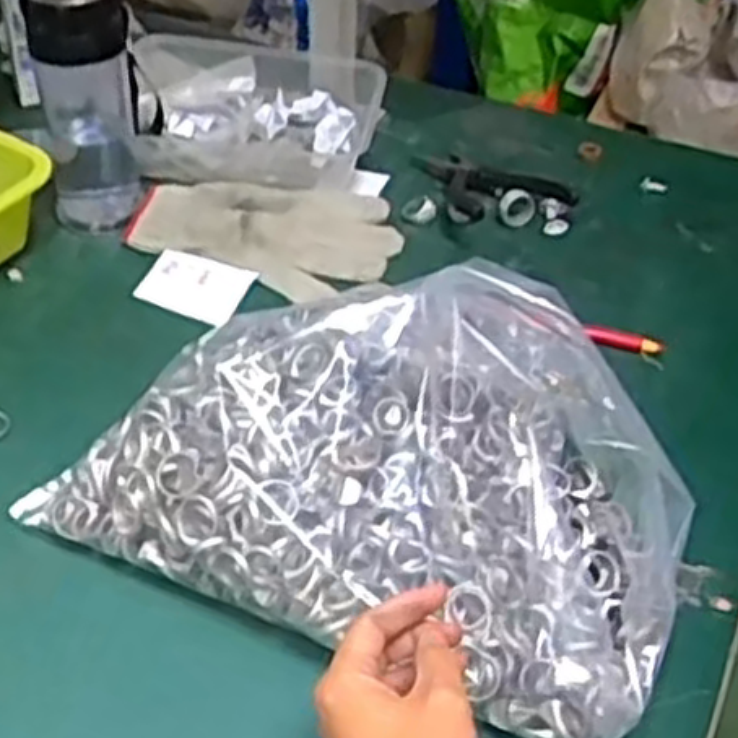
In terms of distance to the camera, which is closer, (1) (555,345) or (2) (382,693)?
(2) (382,693)

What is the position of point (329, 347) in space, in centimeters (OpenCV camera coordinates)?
(-2.3, -1.3, 62.6)

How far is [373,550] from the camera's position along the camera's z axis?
570 millimetres

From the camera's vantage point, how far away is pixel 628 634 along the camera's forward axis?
558mm

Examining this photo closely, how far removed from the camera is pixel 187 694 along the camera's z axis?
543 mm

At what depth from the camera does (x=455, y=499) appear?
0.59 meters

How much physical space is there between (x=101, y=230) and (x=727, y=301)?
0.47m

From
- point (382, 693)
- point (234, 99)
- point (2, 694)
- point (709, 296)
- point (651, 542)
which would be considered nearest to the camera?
point (382, 693)

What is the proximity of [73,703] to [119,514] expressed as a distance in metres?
0.10

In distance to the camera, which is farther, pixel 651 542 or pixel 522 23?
pixel 522 23

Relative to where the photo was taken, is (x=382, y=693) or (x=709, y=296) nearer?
(x=382, y=693)

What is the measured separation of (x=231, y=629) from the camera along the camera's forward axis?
565 millimetres

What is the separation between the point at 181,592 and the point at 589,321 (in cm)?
34.4

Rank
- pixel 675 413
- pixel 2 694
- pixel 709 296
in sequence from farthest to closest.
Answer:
pixel 709 296 > pixel 675 413 > pixel 2 694

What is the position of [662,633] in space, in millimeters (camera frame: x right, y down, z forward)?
(144, 129, 541)

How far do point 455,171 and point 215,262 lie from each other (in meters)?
0.23

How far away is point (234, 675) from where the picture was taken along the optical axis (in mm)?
548

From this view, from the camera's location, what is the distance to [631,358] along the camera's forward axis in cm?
74.4

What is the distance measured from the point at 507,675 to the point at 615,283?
1.160 feet

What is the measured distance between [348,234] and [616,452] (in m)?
0.31

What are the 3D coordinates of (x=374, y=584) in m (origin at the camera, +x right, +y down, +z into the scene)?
(0.003, 0.110, 0.559)

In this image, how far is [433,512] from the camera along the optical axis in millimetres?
578

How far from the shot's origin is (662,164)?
93.6 centimetres
